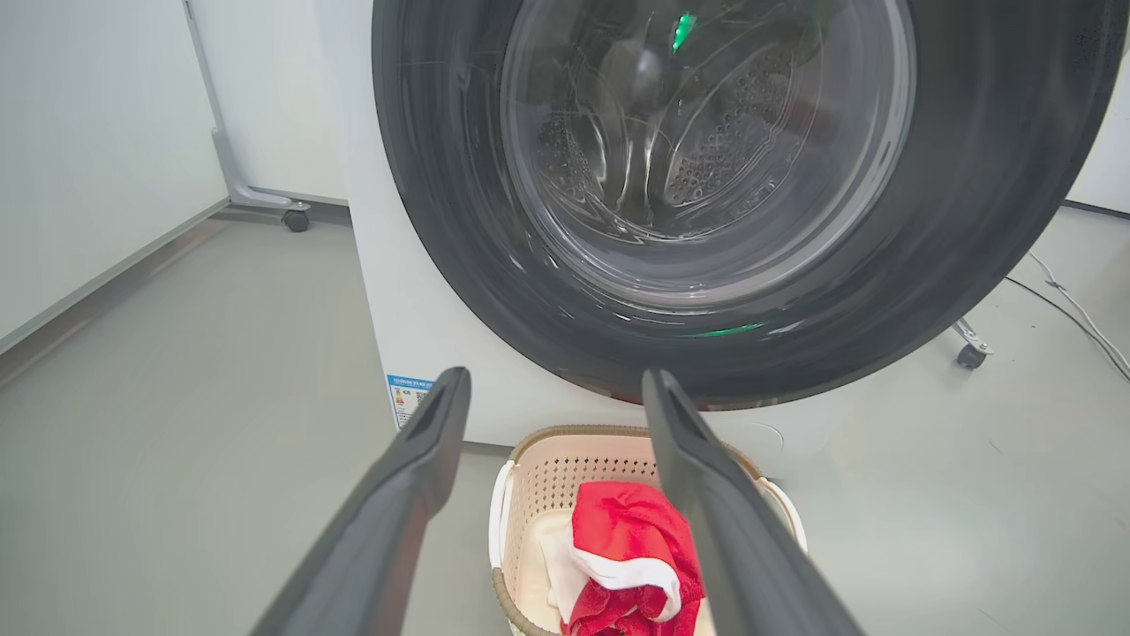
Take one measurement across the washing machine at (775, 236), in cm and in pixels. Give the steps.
Actual size ~ 53.3 cm
Edges: (357, 236), (1036, 236)
Size in the image = 1036 - 357 = 679 px
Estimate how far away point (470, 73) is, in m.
0.332
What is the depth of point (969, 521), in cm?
60.8
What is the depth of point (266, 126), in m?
0.848
